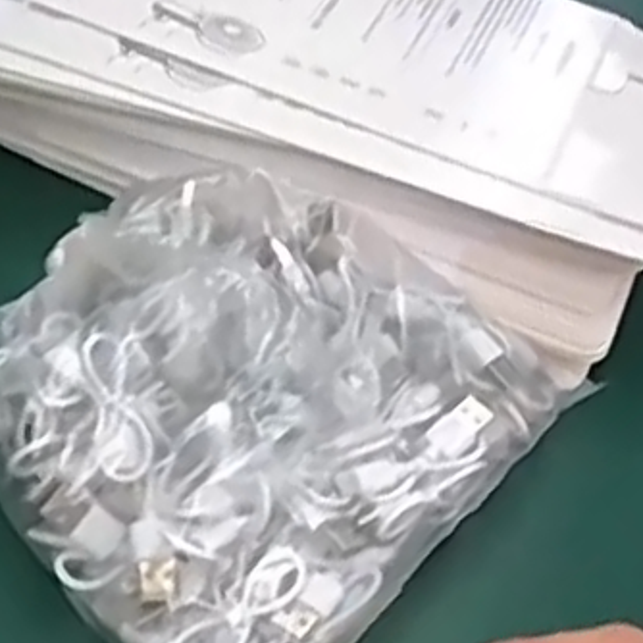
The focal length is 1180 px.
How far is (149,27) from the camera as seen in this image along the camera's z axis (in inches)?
19.31

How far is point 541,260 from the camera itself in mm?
455

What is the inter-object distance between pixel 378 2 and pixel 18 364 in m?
0.240

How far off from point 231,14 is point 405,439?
0.693 feet

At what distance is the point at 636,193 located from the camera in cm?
45.5

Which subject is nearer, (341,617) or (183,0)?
(341,617)

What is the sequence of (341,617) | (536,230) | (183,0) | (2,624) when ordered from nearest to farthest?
(341,617), (2,624), (536,230), (183,0)

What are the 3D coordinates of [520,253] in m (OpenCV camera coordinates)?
(0.077, -0.026, 0.456)

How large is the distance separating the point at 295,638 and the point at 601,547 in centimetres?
14.4

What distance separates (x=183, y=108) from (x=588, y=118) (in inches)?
6.49

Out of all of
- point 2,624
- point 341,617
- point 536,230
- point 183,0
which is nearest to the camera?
point 341,617

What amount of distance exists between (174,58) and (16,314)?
0.456 ft

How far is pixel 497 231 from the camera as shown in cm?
45.4

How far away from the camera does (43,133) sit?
19.47 inches

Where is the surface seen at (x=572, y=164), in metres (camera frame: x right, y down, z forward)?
(0.098, -0.061, 0.464)

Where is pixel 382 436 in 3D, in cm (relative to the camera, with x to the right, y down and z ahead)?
(2.0, 3.8, 39.4)

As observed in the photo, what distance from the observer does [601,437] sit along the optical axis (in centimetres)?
46.7

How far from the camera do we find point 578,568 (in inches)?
17.10

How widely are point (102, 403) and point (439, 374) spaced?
122 millimetres

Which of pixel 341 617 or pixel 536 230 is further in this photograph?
pixel 536 230

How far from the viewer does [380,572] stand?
376 mm

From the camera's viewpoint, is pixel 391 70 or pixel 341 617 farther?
pixel 391 70

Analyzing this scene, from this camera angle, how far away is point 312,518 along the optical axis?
0.374 meters
